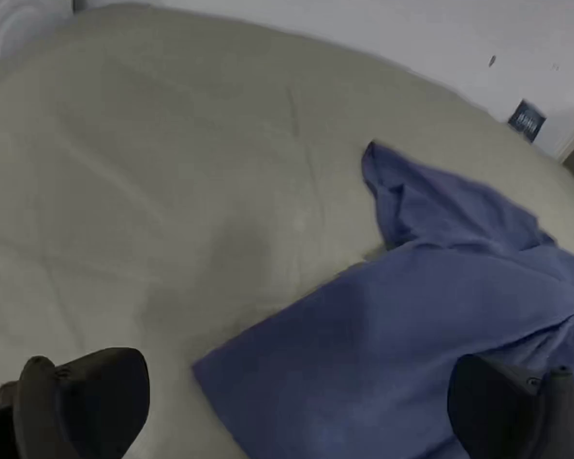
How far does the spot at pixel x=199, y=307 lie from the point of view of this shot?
Roughly 6.9 inches.
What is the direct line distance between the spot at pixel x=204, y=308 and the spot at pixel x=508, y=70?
Roughly 46.9 inches.
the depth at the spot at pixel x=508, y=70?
Roughly 26.5 inches.
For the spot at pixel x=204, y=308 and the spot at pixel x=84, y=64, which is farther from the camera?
The spot at pixel x=84, y=64.
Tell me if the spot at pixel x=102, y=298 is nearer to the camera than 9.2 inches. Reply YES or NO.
YES.
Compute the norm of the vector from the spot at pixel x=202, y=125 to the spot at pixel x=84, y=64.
Roughly 12.5 inches.
